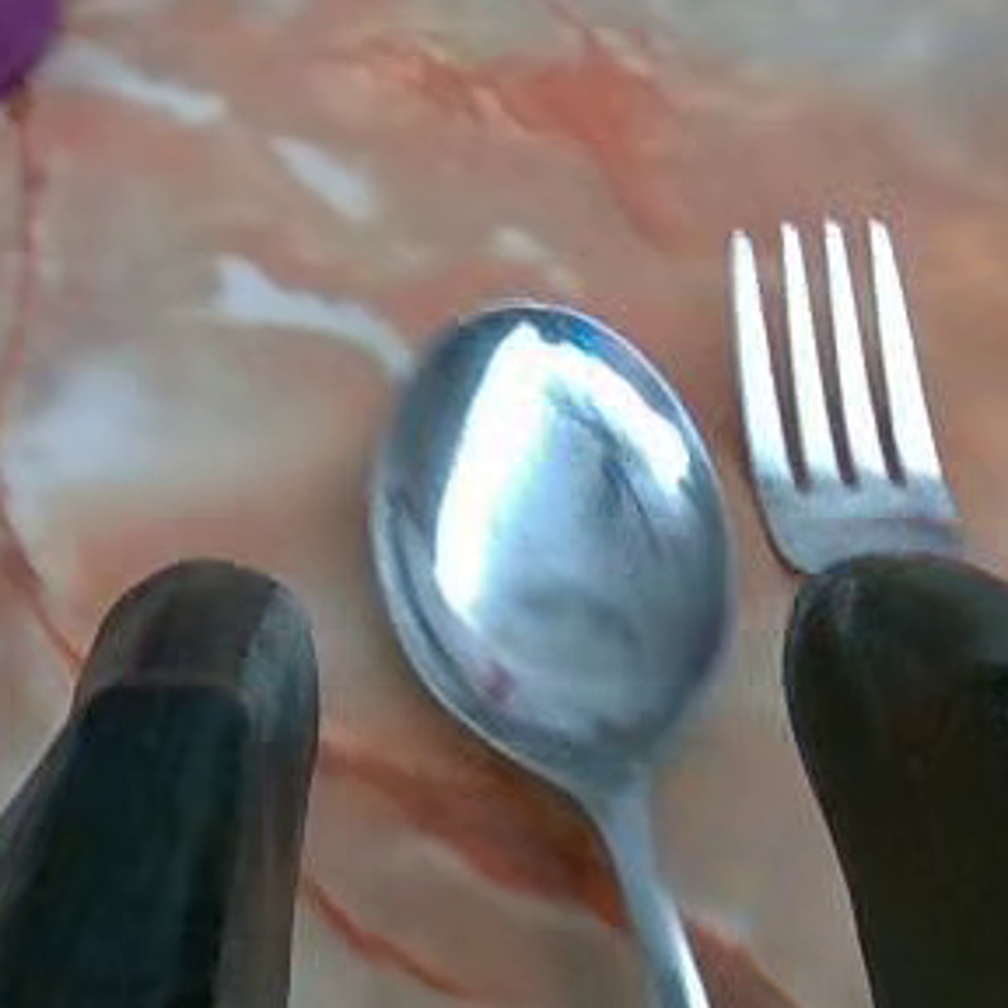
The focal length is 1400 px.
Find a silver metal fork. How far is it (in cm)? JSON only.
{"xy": [855, 488], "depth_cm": 17.5}
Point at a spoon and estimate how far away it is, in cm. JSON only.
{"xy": [544, 498], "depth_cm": 15.9}
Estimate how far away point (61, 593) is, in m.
0.175
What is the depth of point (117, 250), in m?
0.211
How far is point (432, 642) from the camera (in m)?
0.156
